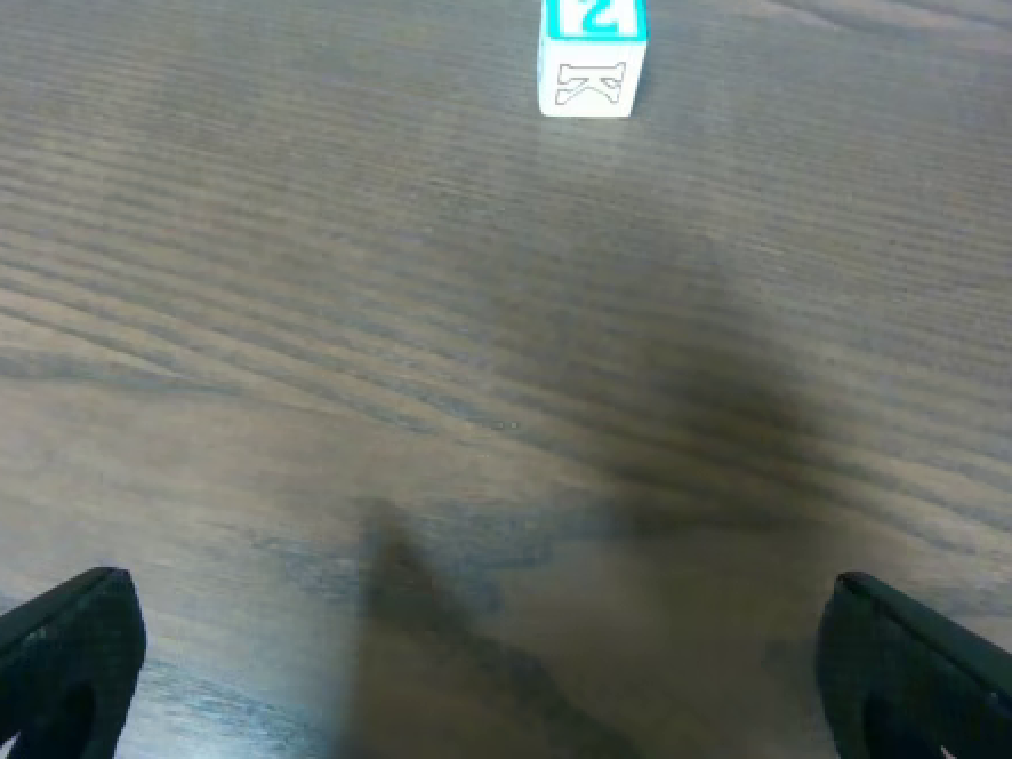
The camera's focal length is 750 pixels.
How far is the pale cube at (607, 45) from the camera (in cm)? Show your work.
Real size ≈ 3.0 cm
Endpoints: (540, 44), (646, 47)
Size in pixels = √((646 − 540)² + (47 − 44)²) = 106 px
Depth = focal length × real size / size in pixels = 750 × 3.0 / 106 = 21.2 cm
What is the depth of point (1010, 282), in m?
0.208
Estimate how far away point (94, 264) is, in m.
0.213
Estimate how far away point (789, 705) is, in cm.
15.9
